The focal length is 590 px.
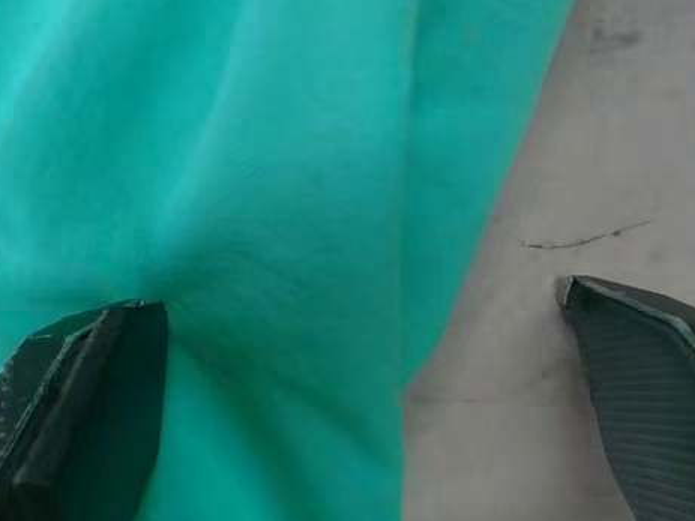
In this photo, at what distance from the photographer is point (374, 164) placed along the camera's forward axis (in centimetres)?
9.0

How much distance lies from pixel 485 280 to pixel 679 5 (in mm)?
55

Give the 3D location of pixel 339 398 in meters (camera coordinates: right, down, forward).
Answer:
(-0.001, 0.022, 0.093)

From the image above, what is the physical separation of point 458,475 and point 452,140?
0.056 metres

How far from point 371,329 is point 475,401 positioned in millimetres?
23

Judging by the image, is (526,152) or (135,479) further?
(526,152)

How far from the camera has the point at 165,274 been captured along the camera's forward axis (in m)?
0.089

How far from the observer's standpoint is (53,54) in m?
0.091

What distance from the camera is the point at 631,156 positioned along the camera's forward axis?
103 mm

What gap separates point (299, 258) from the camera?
8.7 cm

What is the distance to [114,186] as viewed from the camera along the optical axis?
91 mm

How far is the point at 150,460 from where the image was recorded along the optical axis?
82 millimetres

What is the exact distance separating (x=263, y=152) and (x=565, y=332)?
0.192ft

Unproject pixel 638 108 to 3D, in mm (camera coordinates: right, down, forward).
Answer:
(48, -25, 103)

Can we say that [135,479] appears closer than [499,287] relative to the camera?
Yes

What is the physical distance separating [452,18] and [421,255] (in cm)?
3.7

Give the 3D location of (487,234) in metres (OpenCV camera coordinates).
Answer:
(0.024, -0.004, 0.105)

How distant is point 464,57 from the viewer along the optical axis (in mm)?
97

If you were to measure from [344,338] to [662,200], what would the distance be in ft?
0.188

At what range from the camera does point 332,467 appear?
0.302 feet

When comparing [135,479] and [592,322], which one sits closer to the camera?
[135,479]
